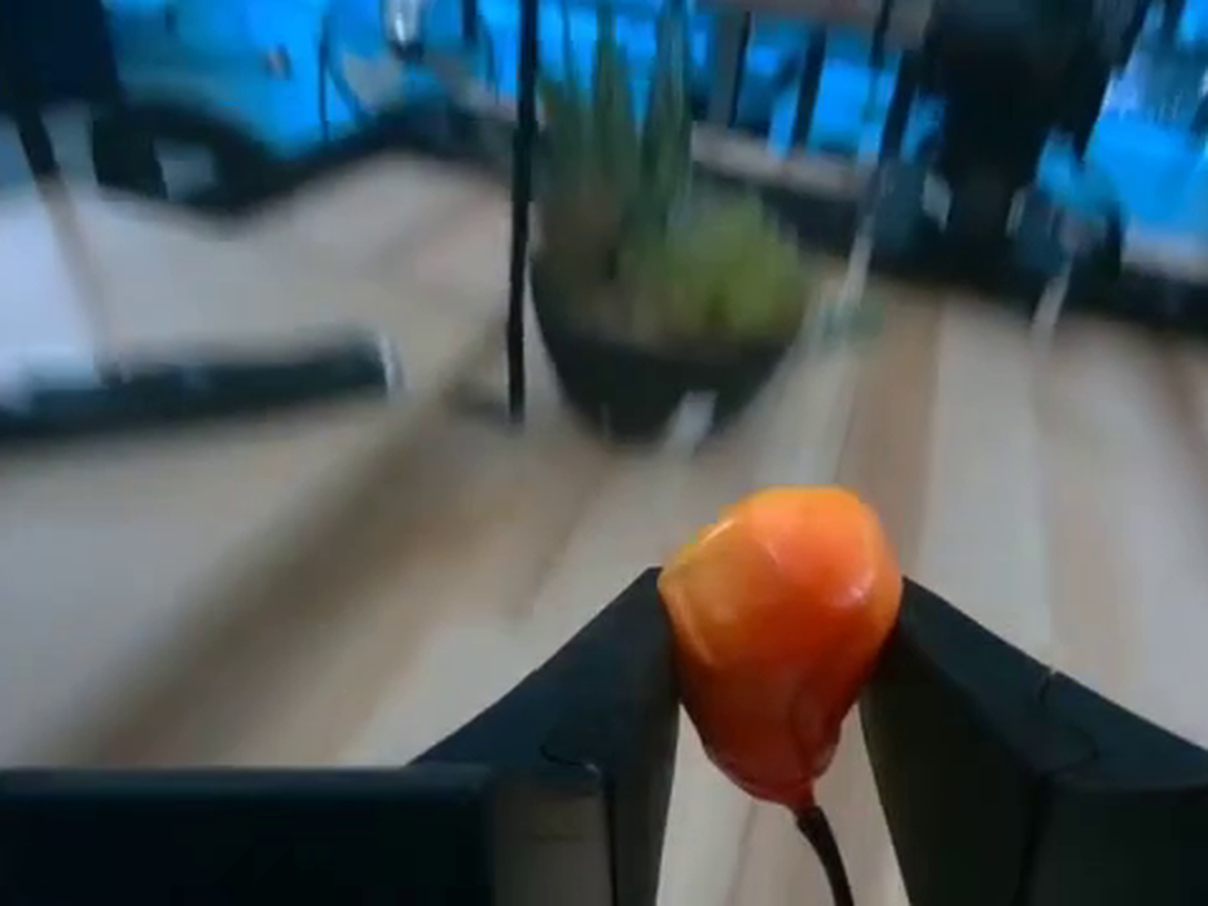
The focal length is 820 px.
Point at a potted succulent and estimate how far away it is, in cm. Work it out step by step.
Location: (665, 268)
Endpoints: (559, 79), (729, 419)
Apparent size = sqrt((729 - 559)^2 + (419 - 79)^2) = 380 px
Real size: about 13.2 cm
Depth = focal length * real size / apparent size = 820 * 13.2 / 380 = 28.5 cm
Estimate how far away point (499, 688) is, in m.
0.216
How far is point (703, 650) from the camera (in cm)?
8.8
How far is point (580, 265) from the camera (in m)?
0.277
